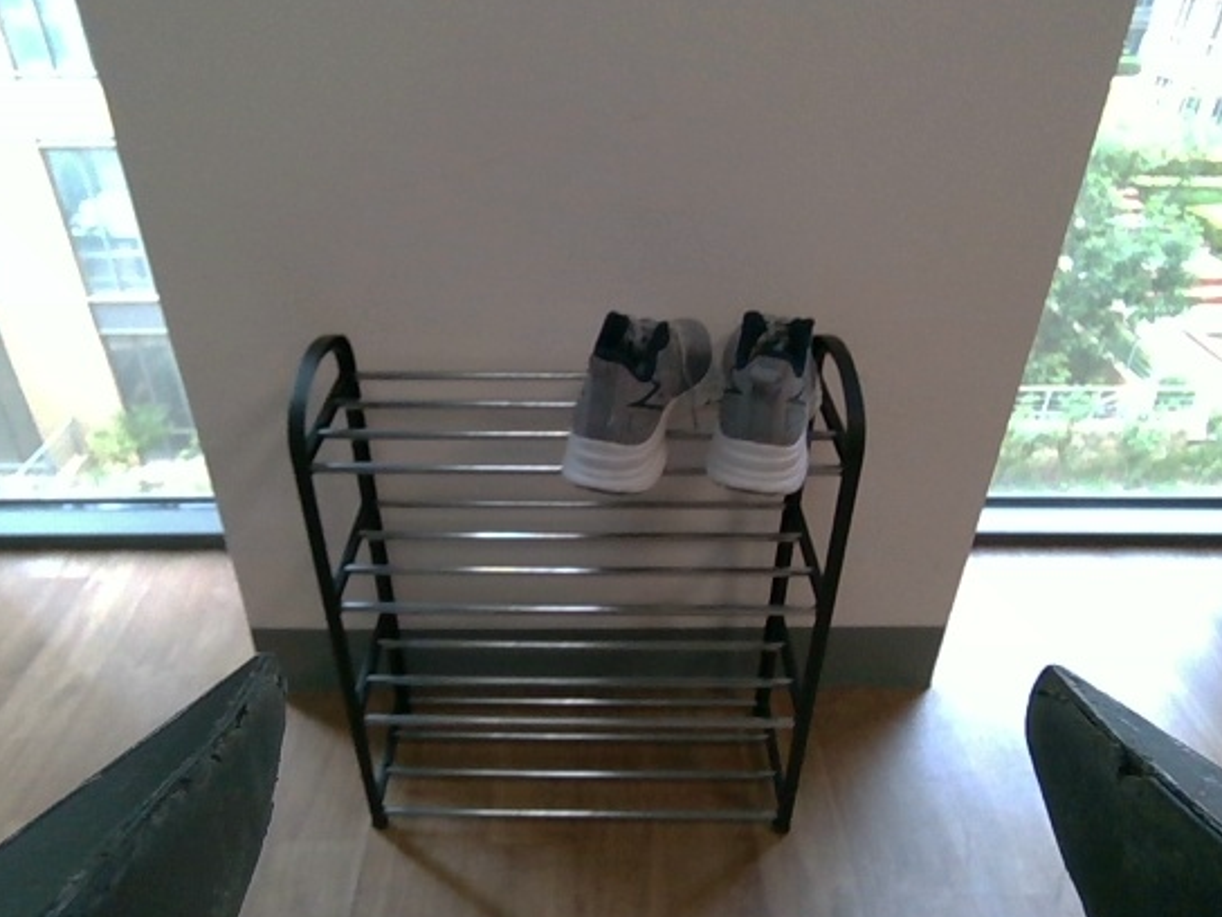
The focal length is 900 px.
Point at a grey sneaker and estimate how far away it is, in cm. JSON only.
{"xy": [645, 362], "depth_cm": 73.3}
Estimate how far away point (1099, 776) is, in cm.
8.7
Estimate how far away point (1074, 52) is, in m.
0.683
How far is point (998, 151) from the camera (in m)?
0.722
